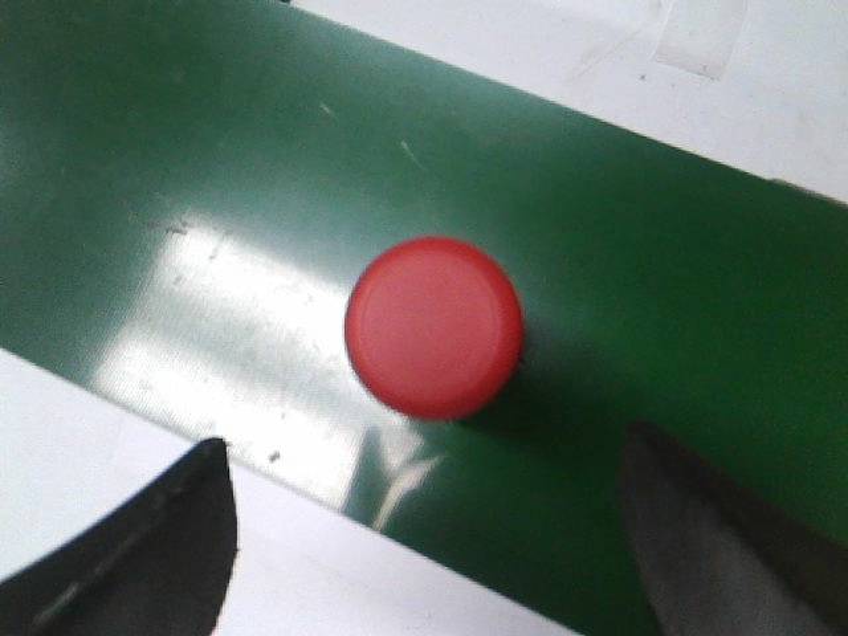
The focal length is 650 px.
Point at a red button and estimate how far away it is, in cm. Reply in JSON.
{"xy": [433, 312], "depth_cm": 13.0}
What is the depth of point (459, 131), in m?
0.219
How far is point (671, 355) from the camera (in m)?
0.202
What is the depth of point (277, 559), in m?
0.274
